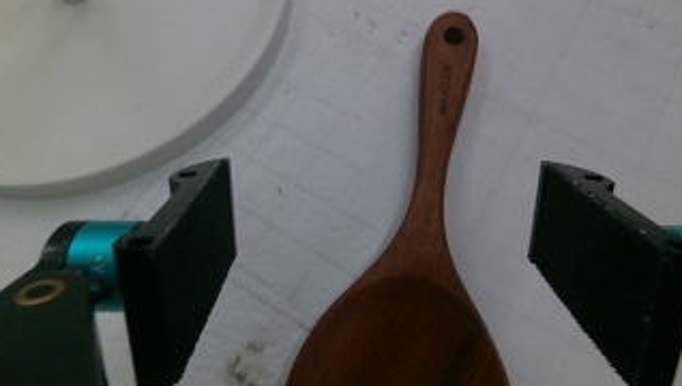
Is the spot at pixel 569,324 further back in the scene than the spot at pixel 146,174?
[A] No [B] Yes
[A] No
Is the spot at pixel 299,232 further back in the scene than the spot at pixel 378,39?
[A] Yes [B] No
[B] No
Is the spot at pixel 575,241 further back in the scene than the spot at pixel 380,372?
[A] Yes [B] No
[B] No
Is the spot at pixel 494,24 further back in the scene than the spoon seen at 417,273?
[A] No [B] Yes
[B] Yes
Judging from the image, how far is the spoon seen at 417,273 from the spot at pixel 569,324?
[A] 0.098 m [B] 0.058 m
[B] 0.058 m
